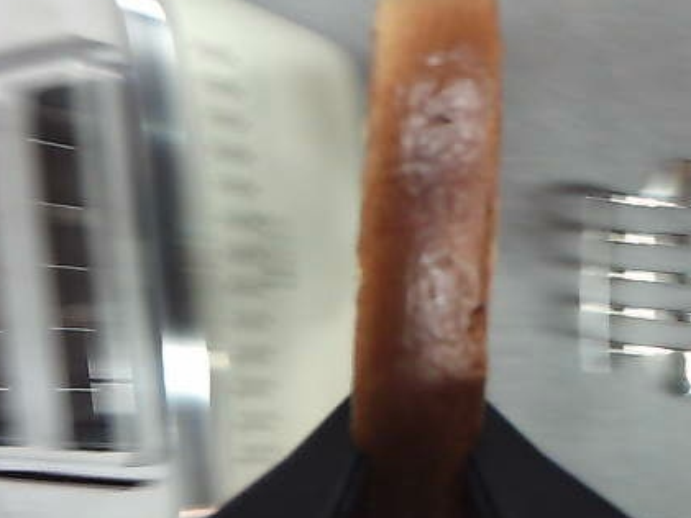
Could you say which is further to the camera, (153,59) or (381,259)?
(153,59)

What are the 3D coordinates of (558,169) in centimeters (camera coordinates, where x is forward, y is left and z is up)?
(38.1, -11.2, 4.7)

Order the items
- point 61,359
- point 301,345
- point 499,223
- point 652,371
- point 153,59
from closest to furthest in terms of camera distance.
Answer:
point 153,59 < point 61,359 < point 301,345 < point 652,371 < point 499,223

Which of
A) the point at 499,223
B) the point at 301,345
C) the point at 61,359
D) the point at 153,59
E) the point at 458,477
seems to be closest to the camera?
the point at 458,477

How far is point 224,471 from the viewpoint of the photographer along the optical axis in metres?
0.29

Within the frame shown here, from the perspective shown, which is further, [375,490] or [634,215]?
[634,215]

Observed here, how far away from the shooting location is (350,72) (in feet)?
1.37

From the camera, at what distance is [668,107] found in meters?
0.35

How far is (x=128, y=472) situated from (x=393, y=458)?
0.682 feet

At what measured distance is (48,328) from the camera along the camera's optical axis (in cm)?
29.8

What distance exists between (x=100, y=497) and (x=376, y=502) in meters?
0.22

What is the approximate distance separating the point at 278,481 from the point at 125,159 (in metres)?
0.20

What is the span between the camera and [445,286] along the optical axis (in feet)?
0.30

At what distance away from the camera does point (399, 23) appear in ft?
0.30

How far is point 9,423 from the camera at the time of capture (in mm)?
310

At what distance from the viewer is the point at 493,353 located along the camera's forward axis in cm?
40.5

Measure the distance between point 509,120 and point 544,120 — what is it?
19 mm

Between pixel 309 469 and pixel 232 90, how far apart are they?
0.24 m

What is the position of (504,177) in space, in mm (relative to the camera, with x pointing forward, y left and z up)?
(395, -86, 44)

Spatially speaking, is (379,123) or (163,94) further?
(163,94)

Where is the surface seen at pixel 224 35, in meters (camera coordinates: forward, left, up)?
(0.308, 0.049, 0.091)

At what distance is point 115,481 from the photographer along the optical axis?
11.10 inches

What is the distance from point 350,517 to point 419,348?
21 mm
